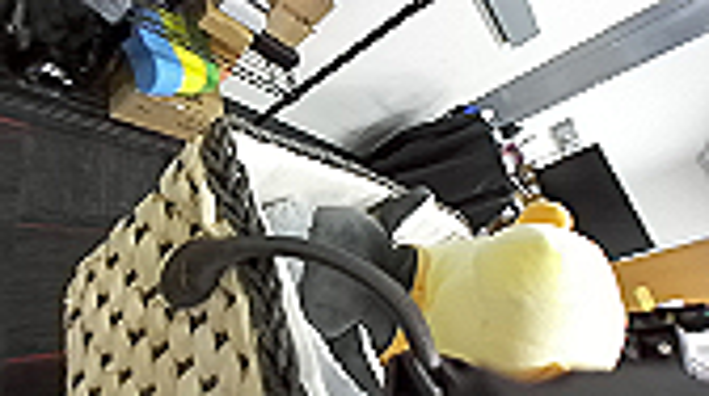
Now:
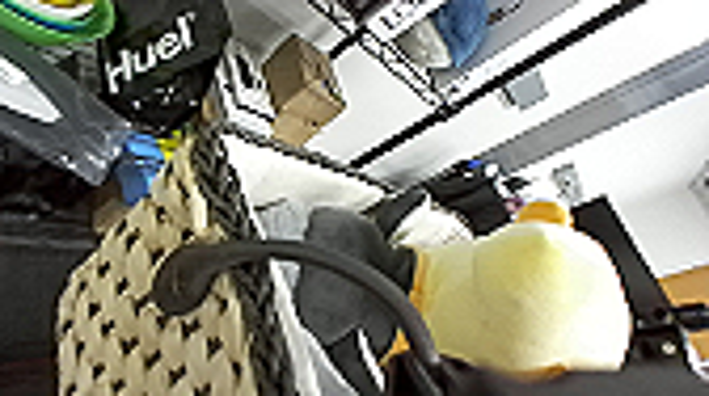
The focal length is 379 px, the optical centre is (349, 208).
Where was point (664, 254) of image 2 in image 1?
[664, 228]
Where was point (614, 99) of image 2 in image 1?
[610, 43]
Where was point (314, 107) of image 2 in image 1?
[305, 2]
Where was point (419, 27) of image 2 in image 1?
out of view
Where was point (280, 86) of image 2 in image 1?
out of view
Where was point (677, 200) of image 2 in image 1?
[682, 175]
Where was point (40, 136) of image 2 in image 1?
out of view
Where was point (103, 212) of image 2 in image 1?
[116, 99]
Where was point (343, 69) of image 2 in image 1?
out of view
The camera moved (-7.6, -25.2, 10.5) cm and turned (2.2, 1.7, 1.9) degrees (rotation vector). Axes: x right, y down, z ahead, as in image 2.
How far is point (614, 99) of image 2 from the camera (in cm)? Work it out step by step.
In image 1: (610, 43)
Lens distortion: small
With the camera's turn undone = (610, 43) rotated by (-2.2, -1.7, -1.9) degrees = (585, 55)
Shift in y = 55 - 99 = -44 px
Pixels from centre = 55 - 208 = -153 px
Depth = (focal length × move down - pixels from centre × move ahead) / shift = (379 × (-25.2) - (-153) × 10.5) / (-44) = (-9550.8 - (-1606.5)) / (-44) = -7944.3 / (-44) = 180.6 cm
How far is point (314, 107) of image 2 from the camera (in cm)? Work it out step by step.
In image 1: (305, 2)
Lens distortion: small
With the camera's turn undone = (305, 2) rotated by (-2.2, -1.7, -1.9) degrees = (288, 21)
Shift in y = 21 - 107 = -86 px
Pixels from centre = 21 - 208 = -187 px
Depth = (focal length × move down - pixels from centre × move ahead) / shift = (379 × (-25.2) - (-187) × 10.5) / (-86) = (-9550.8 - (-1963.5)) / (-86) = -7587.3 / (-86) = 88.2 cm
